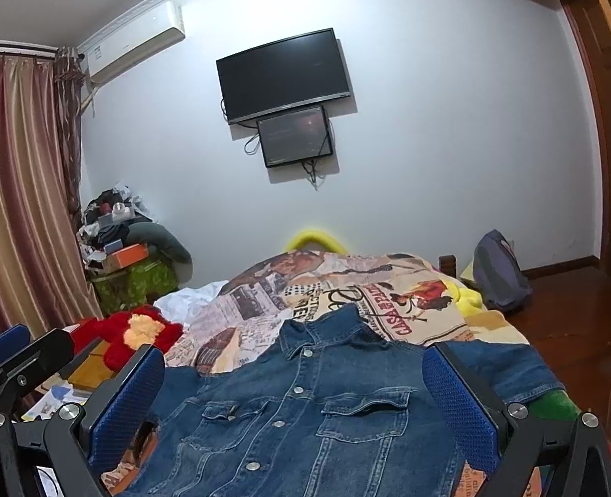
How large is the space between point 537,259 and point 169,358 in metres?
2.175

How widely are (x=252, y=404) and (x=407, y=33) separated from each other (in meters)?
1.958

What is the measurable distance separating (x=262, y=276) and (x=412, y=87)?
53.98 inches

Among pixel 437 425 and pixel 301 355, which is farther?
pixel 301 355

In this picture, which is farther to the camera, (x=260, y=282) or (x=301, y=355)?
(x=260, y=282)

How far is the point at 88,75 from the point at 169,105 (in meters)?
0.983

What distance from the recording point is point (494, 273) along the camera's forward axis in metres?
1.497

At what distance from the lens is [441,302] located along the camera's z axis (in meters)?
0.703

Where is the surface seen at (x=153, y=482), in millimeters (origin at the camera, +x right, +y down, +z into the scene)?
(-215, 336, 303)

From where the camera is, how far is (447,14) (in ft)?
4.381

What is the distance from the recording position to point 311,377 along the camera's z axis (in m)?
0.533

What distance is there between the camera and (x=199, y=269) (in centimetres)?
209.8

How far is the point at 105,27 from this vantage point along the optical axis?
1.573 m

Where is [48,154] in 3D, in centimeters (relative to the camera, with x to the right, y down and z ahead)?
(-182.8, -68.5, 153.8)

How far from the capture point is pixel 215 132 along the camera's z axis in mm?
1806

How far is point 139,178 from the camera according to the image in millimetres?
1982

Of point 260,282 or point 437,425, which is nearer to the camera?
point 437,425
